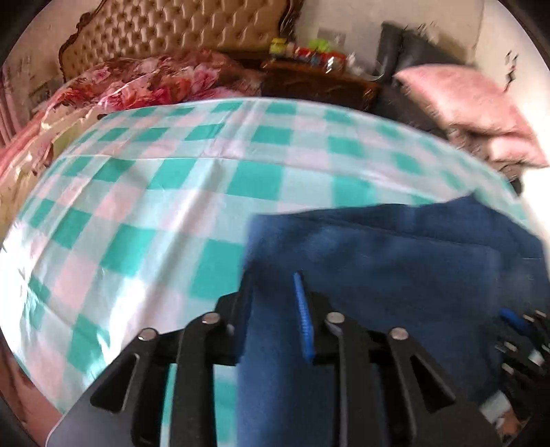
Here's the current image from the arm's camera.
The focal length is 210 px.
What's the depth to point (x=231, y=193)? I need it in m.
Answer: 0.218 metres.
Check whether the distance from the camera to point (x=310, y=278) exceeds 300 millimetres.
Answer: Nope.
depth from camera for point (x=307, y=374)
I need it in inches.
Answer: 3.9 inches.
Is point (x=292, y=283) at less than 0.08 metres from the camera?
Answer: Nope.
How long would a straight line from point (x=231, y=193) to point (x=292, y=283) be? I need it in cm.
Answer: 12.1 centimetres.
